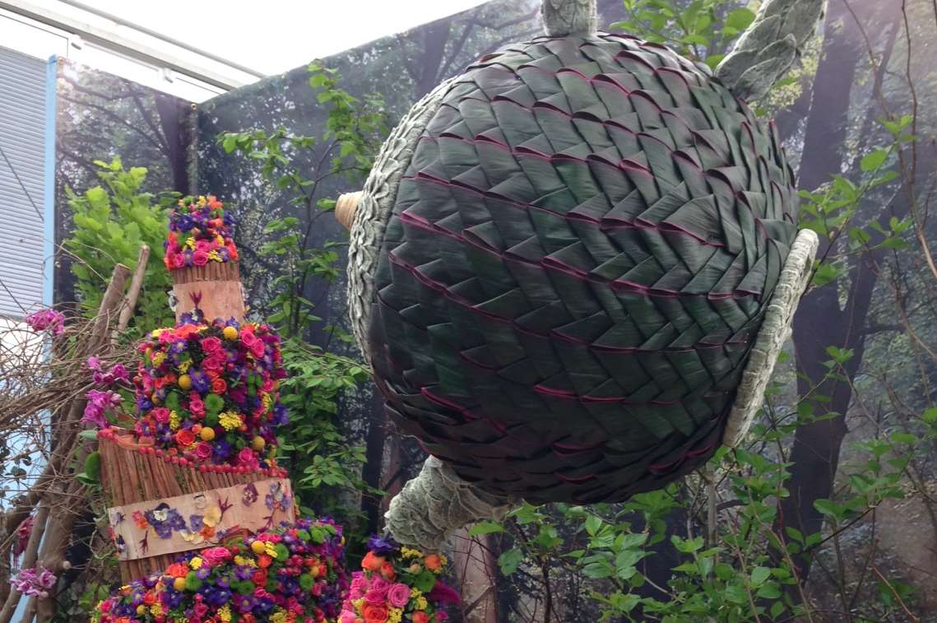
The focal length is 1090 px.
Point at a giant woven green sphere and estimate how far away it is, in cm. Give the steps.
Location: (577, 267)
Edge pixels: (494, 492), (660, 46)
Size in pixels = sqrt((660 - 494)^2 + (492 - 46)^2) = 476 px
True size ≈ 95.0 cm
Depth = focal length * true size / size in pixels = 1090 * 95.0 / 476 = 217.5 cm
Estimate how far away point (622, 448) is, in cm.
221.5
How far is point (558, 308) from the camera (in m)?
2.127
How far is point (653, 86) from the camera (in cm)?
222.1
